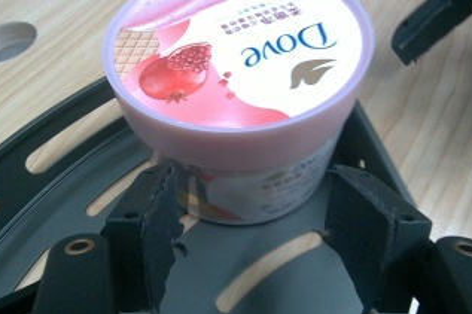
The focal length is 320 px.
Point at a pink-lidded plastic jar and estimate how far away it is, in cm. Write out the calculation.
Pixel: (236, 73)
Endpoints: (124, 112), (349, 112)
Apparent size = 349 − 124 = 225 px
Real size ≈ 7.6 cm
Depth = focal length × real size / apparent size = 320 × 7.6 / 225 = 10.8 cm
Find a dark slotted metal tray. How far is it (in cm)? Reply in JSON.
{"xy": [303, 301], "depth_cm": 13.5}
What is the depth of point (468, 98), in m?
0.19
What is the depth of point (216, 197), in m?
0.13
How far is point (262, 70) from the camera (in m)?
0.11
